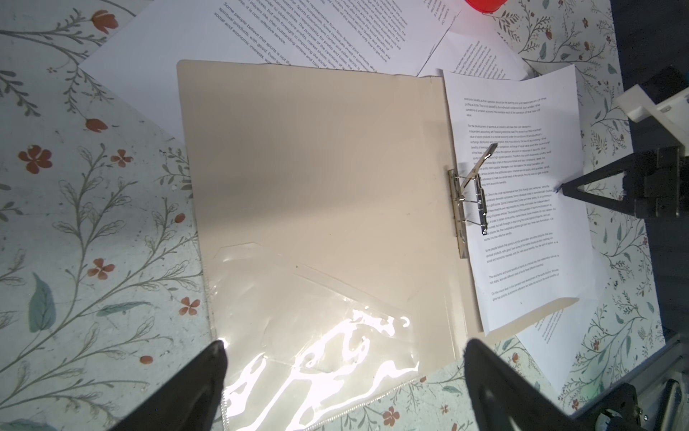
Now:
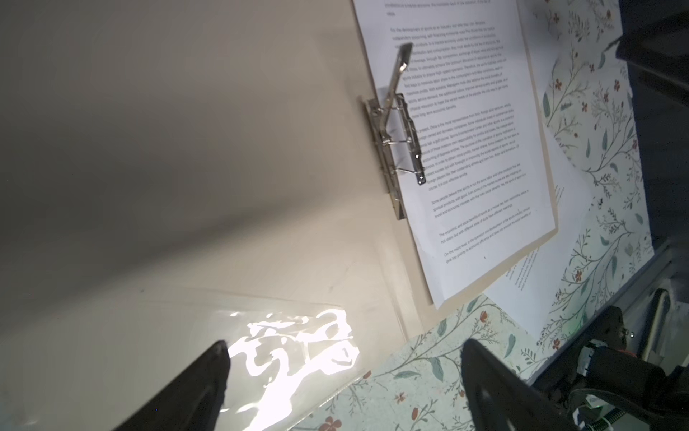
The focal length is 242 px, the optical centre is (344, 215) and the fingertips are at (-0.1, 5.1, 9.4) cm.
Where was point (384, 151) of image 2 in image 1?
[459, 206]
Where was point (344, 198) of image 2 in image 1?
[426, 233]
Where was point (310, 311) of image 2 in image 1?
[392, 313]
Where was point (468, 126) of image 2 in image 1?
[513, 197]
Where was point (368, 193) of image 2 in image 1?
[441, 233]
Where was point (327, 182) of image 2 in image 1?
[417, 220]
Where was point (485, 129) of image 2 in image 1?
[526, 202]
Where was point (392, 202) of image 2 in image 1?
[458, 244]
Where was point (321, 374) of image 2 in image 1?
[392, 367]
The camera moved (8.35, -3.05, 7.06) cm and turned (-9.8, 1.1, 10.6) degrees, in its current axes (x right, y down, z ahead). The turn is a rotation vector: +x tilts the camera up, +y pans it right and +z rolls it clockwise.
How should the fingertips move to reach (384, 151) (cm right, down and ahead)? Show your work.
Same point in image 1: (459, 206)
Lens distortion: small
Corrected for the turn = (459, 206) rotated by (9.8, -1.1, -10.6) degrees = (449, 143)
Parallax in x = 449 - 384 = 65 px
Pixels from centre = 449 - 344 = 105 px
Depth = (focal length * move right - pixels from centre * move ahead) / parallax = (242 * 8.35 - 105 * 7.06) / 65 = (2020.7 - 741.3) / 65 = 1279.4 / 65 = 19.7 cm
Right of the camera: about 3.3 cm
Down from the camera: about -4.8 cm
From the fingertips = (right, down, depth) - fingertips = (3.3, -4.8, 19.7) - (-0.1, 5.1, 9.4) = (3.4, -9.9, 10.3) cm
Between the fingers? no
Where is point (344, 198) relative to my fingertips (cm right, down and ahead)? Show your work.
Same point in image 1: (426, 233)
Lens distortion: small
Corrected for the turn = (426, 233) rotated by (9.8, -1.1, -10.6) degrees = (420, 177)
Parallax in x = 420 - 344 = 76 px
Pixels from centre = 420 - 344 = 76 px
Depth = (focal length * move right - pixels from centre * move ahead) / parallax = (242 * 8.35 - 76 * 7.06) / 76 = (2020.7 - 536.56) / 76 = 1484.14 / 76 = 19.5 cm
Right of the camera = (x - centre x) * depth / focal length = (344 - 344) * 19.5 / 242 = 0.0 cm
Down from the camera = (y - centre y) * depth / focal length = (198 - 215) * 19.5 / 242 = -1.4 cm
From the fingertips = (right, down, depth) - fingertips = (0.0, -1.4, 19.5) - (-0.1, 5.1, 9.4) = (0.1, -6.5, 10.1) cm
Between the fingers? no
